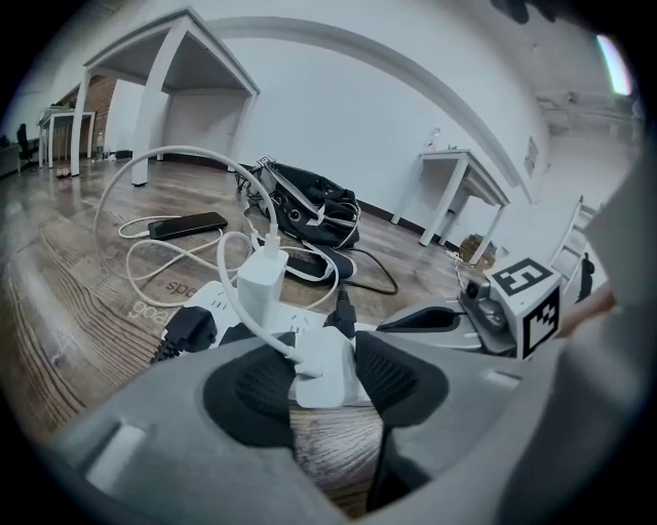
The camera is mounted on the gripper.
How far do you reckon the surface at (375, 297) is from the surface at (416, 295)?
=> 14.8cm.
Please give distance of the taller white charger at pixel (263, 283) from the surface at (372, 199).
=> 153.6cm.
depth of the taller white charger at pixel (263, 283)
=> 10.4cm.
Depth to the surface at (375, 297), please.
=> 30.0cm.
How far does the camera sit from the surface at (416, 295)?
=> 36.4cm.
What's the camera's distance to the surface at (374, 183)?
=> 135.2cm.
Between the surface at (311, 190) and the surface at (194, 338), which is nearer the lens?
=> The surface at (194, 338).
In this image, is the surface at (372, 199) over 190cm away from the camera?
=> No.
